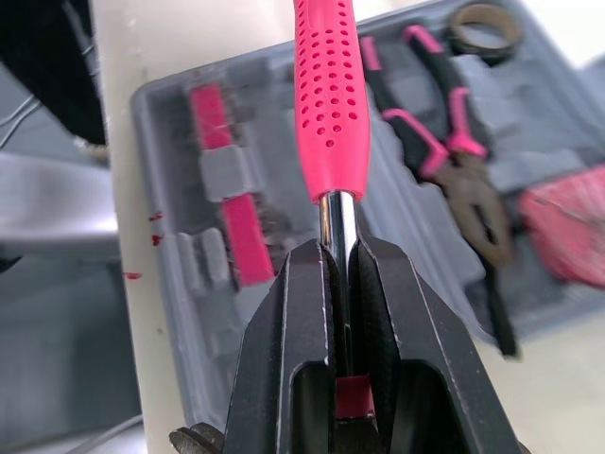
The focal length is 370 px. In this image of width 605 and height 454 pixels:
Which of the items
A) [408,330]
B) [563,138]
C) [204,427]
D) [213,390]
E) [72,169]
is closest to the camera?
[408,330]

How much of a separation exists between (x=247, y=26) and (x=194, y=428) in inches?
9.85

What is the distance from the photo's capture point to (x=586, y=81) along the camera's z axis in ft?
0.652

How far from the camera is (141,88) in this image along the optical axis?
0.217 metres

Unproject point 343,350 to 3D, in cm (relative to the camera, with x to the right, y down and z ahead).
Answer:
(0.9, 2.5, 7.6)

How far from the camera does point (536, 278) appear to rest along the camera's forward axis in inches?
6.85

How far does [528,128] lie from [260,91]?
0.158m

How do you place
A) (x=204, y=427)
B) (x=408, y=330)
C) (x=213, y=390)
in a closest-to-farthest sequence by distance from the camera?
(x=408, y=330)
(x=204, y=427)
(x=213, y=390)

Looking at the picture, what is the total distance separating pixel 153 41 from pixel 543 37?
249mm

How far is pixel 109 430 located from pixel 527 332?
0.302 metres

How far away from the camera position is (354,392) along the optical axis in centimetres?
7.3

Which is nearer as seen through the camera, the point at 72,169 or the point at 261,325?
the point at 261,325

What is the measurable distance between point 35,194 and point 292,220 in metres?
0.255

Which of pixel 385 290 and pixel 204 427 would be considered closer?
pixel 385 290

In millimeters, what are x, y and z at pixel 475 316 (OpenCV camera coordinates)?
(79, 40, 166)

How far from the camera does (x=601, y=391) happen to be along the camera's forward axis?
166 mm

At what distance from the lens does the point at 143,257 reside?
20.4 centimetres

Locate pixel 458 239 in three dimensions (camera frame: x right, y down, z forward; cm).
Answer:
(7.6, 0.6, 17.9)

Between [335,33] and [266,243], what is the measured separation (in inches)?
4.06

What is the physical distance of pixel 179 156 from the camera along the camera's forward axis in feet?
0.705

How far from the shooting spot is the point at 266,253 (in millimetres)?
181

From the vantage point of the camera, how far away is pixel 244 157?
0.203 metres
